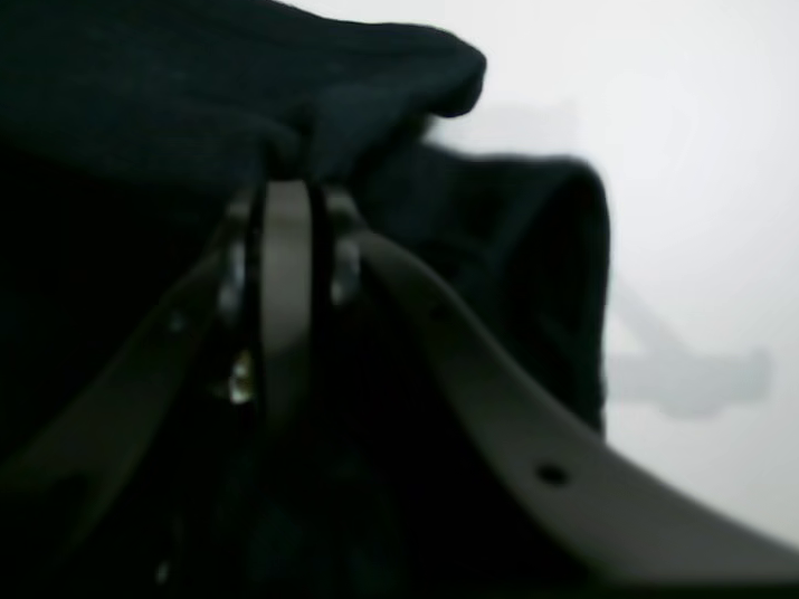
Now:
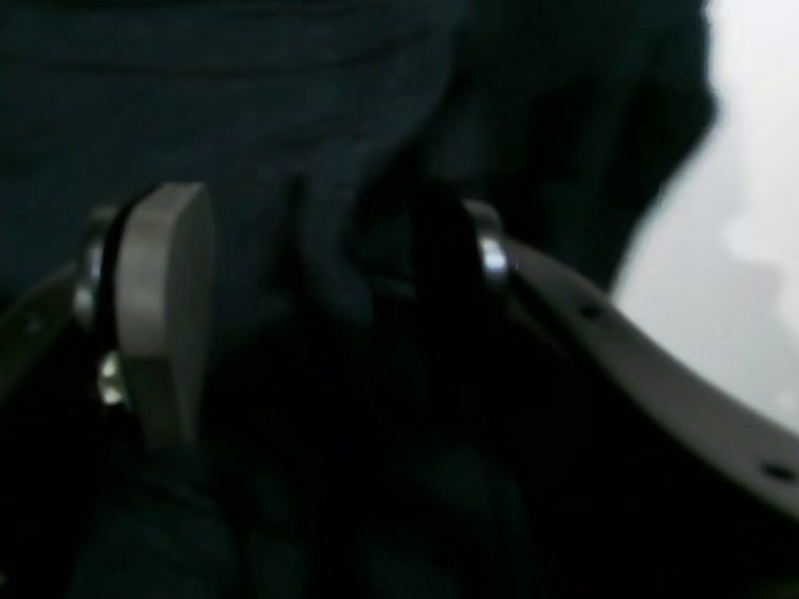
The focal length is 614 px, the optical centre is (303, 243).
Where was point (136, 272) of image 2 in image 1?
moved
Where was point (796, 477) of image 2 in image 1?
on the gripper
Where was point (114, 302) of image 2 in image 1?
on the gripper
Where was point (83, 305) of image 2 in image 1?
on the gripper
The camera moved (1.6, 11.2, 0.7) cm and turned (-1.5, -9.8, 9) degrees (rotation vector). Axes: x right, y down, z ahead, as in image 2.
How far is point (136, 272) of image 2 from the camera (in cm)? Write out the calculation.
Same point in image 1: it moved, so can't triangulate
Depth ≈ 8.5 cm
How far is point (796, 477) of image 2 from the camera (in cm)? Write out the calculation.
Same point in image 1: it moves with the camera, so can't triangulate
Depth ≈ 5.2 cm
